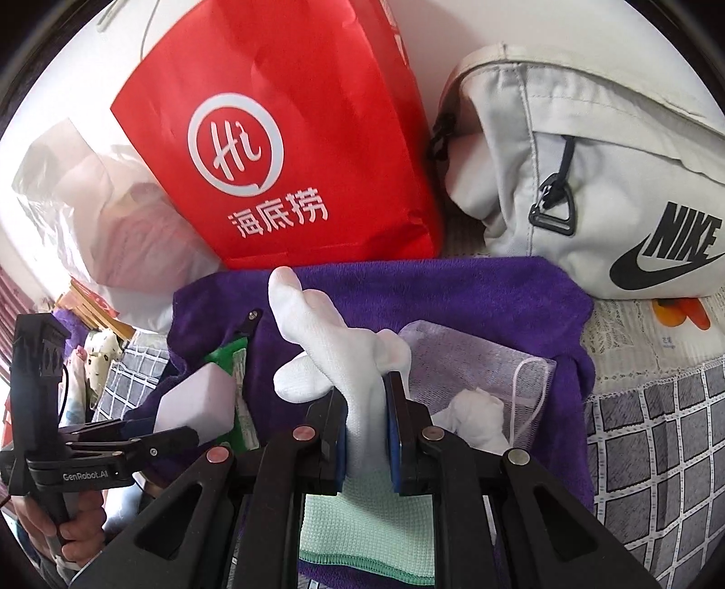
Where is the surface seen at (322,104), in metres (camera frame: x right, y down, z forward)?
(-0.026, -0.117, 0.127)

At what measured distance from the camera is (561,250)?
0.15 metres

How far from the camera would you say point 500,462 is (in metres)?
0.07

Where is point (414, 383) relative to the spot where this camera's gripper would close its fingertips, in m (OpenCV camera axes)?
(0.028, 0.010, 0.041)

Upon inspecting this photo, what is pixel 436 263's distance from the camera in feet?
0.64

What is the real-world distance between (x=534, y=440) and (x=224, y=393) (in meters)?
0.20

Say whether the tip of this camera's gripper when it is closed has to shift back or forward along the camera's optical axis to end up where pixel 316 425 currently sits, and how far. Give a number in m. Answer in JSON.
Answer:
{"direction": "back", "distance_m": 0.045}

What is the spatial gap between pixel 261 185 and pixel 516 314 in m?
0.20

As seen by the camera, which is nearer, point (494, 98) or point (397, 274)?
point (494, 98)

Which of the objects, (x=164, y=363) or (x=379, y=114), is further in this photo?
(x=164, y=363)

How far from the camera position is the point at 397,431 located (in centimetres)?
7.9

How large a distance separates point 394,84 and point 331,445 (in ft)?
0.60

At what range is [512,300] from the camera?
16.4 centimetres

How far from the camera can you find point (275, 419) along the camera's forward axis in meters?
0.19

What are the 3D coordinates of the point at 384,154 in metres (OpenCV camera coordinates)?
(0.009, -0.093, 0.150)

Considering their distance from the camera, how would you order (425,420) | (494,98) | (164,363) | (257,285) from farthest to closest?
(164,363), (257,285), (494,98), (425,420)

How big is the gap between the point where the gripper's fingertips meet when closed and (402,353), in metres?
0.02

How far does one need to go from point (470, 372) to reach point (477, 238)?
0.461ft

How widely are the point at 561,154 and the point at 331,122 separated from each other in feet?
0.46

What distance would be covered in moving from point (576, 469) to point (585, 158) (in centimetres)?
16.9

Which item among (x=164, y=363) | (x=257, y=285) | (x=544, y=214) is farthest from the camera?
(x=164, y=363)

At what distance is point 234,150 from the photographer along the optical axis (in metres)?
0.16

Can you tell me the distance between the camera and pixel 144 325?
27.8 cm

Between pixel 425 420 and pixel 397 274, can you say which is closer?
pixel 425 420

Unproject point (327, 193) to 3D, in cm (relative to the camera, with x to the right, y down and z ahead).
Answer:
(-2.8, -7.9, 17.8)

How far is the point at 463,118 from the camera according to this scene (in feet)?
0.54

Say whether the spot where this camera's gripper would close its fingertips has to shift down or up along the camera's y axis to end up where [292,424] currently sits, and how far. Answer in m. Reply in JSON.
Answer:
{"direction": "down", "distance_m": 0.046}
